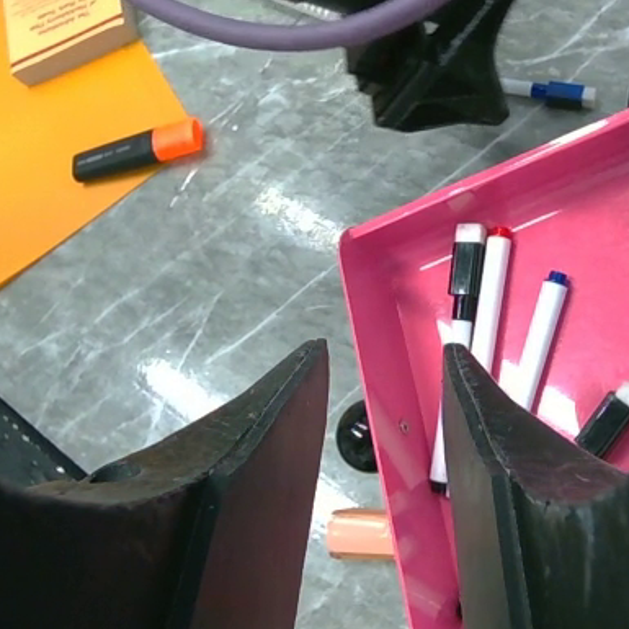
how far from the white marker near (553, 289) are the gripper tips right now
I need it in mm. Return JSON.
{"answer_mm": 122}
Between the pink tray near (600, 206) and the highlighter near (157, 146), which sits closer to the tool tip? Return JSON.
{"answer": "pink tray"}
